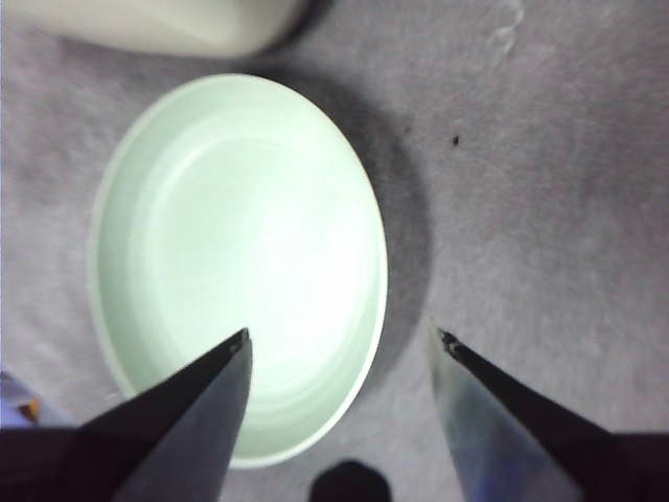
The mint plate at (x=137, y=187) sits 281 millimetres from the camera.
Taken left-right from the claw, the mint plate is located 121 millimetres left.
